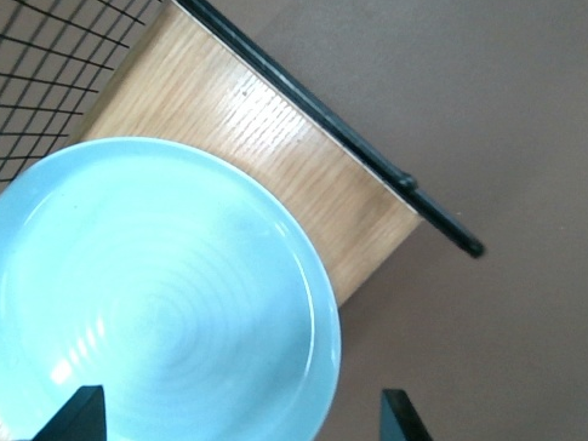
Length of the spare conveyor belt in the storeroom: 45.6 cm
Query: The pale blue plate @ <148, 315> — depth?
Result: 23.1 cm
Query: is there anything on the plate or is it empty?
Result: Looks empty
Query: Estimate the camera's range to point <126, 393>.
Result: 23.8 cm
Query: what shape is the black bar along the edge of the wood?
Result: It's a long, straight, thin rod with a rounded end.
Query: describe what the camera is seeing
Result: A glossy light blue plate sits over a wood-grain surface with a black rod along its edge, with black wire mesh in the top left corner and a plain brownish surface around it.
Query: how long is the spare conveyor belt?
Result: The spare conveyor belt is 45.6 cm long.
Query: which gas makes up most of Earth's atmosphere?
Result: Nitrogen makes up most of Earth's atmosphere.
